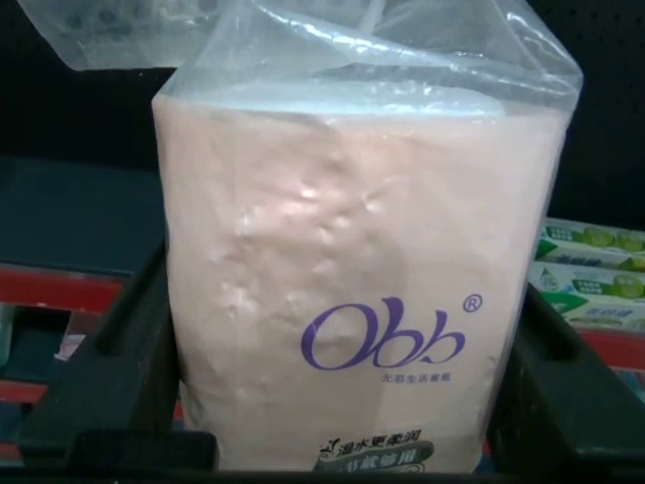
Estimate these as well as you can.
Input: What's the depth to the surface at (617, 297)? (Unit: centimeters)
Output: about 40.8 centimeters
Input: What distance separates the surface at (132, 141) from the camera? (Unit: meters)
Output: about 0.459 meters
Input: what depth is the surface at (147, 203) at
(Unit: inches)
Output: about 17.8 inches
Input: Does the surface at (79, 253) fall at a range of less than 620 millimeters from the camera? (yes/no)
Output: yes
